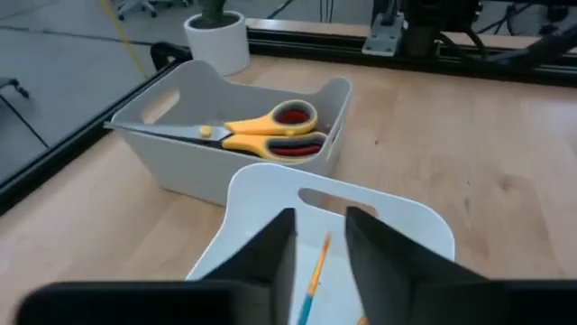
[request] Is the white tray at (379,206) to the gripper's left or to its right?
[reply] right
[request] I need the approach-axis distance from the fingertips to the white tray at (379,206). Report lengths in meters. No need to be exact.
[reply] 0.07 m
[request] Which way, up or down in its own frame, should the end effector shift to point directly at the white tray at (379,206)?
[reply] down
